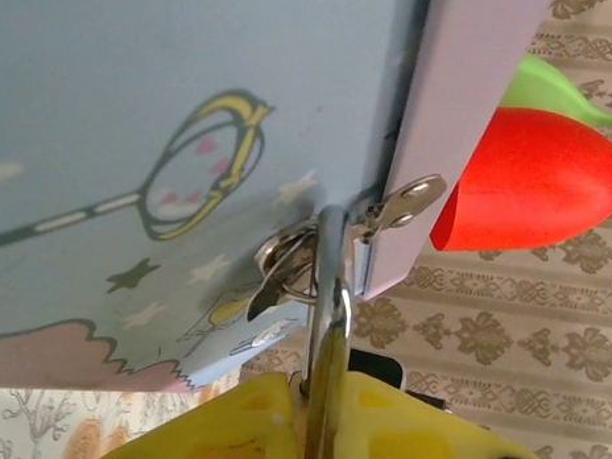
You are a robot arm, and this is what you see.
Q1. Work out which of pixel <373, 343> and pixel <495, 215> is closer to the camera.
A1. pixel <495, 215>

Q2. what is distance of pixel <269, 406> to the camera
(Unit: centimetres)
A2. 8.0

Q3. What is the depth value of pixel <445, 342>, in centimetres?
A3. 66.6

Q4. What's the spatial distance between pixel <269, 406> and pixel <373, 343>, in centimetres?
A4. 60.9

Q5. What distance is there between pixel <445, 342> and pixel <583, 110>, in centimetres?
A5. 40.0

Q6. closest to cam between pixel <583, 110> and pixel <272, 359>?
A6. pixel <583, 110>

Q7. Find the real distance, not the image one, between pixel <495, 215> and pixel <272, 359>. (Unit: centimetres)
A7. 46.5

